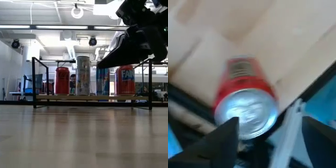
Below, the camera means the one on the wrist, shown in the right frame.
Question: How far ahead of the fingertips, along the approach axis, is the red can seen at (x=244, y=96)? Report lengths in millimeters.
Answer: Roughly 42 millimeters.

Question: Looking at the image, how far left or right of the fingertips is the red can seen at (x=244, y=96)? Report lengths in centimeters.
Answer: Best guess: 2.1 centimeters to the left.

